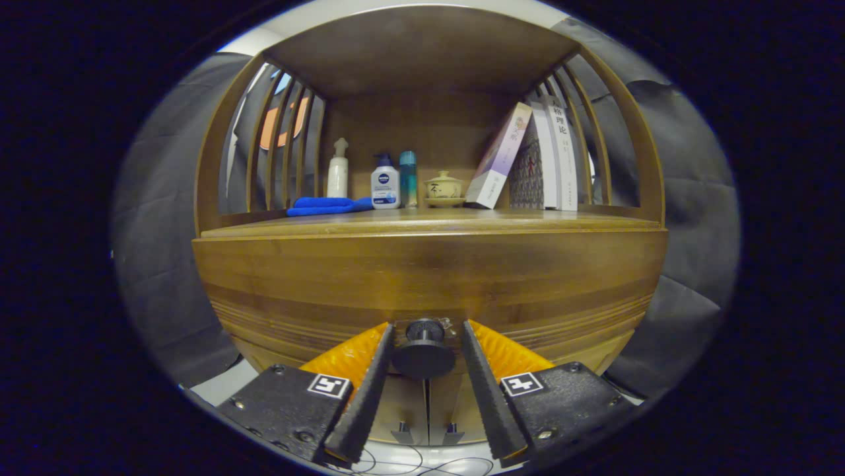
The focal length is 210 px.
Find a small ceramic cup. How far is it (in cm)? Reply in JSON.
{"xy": [444, 187], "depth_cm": 38.9}
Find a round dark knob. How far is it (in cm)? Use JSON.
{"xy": [424, 357], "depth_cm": 10.5}
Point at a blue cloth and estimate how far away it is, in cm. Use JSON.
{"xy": [324, 205], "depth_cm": 33.4}
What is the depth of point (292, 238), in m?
0.130
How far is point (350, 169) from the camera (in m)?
0.455
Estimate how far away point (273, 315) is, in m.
0.142
